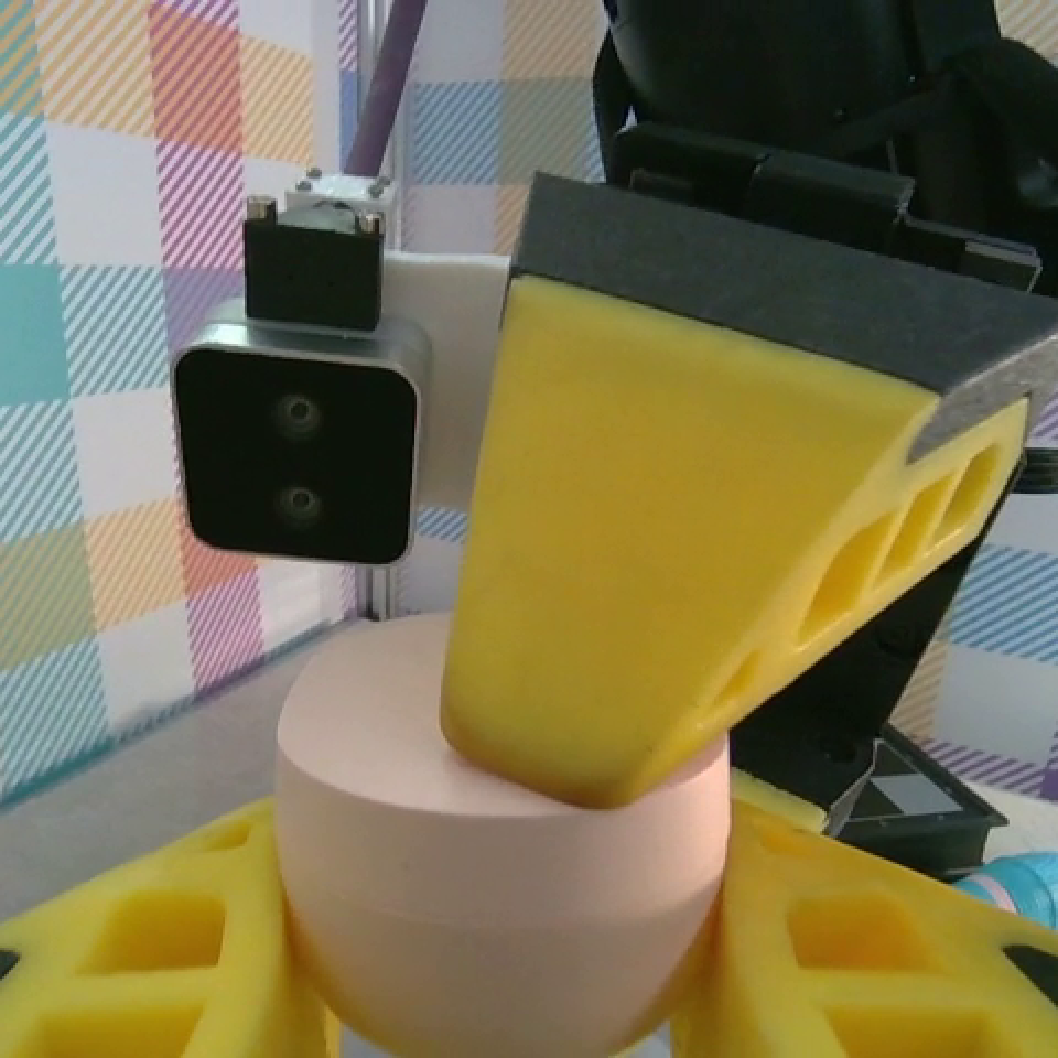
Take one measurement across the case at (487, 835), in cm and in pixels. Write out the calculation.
Physical size ~ 3.7 cm
Opposite edges: (276, 835), (728, 835)
Size in the image = 728 - 276 = 452 px
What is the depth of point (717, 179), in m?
0.12
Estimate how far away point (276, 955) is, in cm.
6.3
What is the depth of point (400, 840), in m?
0.06
